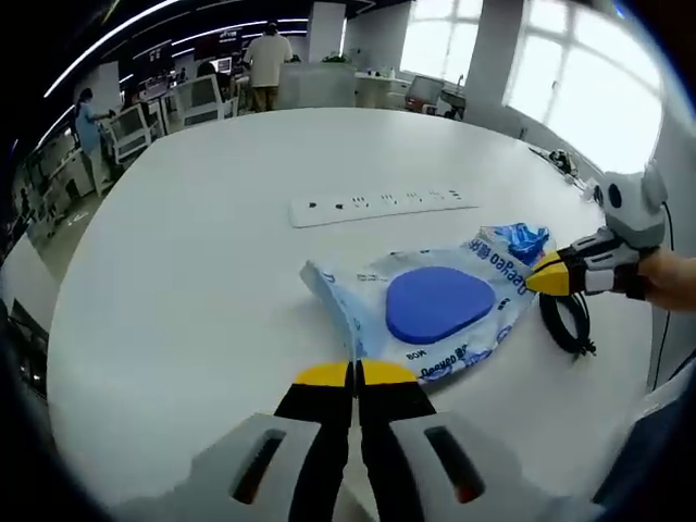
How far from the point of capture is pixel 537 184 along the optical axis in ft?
1.635

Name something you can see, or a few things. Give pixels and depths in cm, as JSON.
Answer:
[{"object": "table", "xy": [185, 272], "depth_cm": 19.2}, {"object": "power strip", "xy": [381, 203], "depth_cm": 29.6}]

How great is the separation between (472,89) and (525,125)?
0.881 meters

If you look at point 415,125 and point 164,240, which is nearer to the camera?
point 164,240

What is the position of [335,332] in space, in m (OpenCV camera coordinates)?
(-0.016, 0.059, 0.177)

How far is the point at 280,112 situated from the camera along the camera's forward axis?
1.930ft

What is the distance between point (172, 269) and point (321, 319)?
0.576ft

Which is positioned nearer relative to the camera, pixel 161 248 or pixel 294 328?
pixel 294 328

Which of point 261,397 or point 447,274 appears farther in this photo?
point 447,274

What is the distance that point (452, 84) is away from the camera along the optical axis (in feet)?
7.500

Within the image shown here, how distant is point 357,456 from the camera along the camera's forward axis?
11.3 cm

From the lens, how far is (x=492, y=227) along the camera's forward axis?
0.884 feet

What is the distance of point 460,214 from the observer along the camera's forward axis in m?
0.307

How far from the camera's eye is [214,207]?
262 millimetres

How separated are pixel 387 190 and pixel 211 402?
0.326 meters

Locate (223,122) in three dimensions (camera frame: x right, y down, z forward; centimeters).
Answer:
(-41.2, -42.3, 53.4)

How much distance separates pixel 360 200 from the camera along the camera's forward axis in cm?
29.7

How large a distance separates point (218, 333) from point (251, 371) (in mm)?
45
